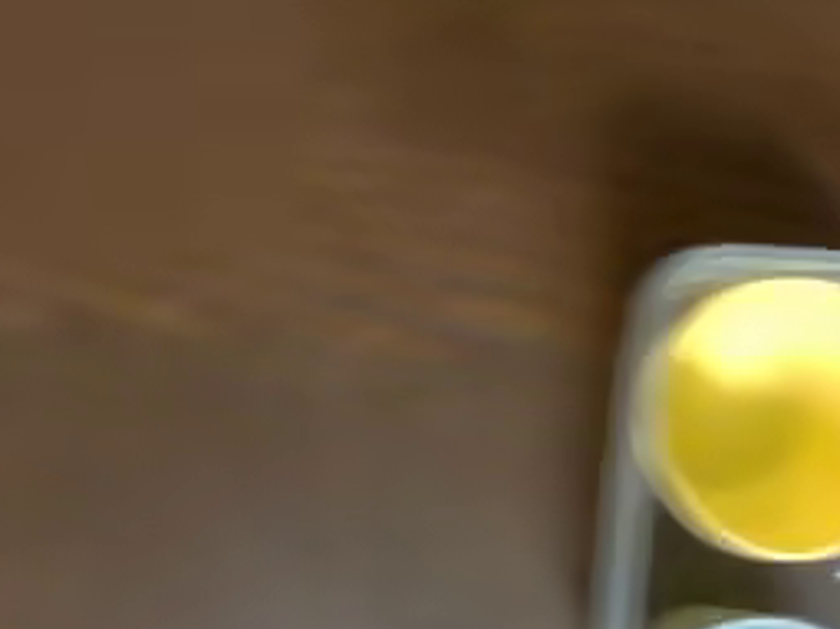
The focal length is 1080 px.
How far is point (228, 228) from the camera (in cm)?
36.1
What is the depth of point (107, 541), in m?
0.360
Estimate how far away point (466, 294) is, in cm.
36.6
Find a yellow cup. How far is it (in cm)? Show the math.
Position in the image: (782, 413)
Edges: (752, 559), (813, 279)
Apparent size = sqrt((813 - 752)^2 + (559 - 279)^2) = 287 px
True size ≈ 7.6 cm
Depth = focal length * true size / apparent size = 1080 * 7.6 / 287 = 28.6 cm
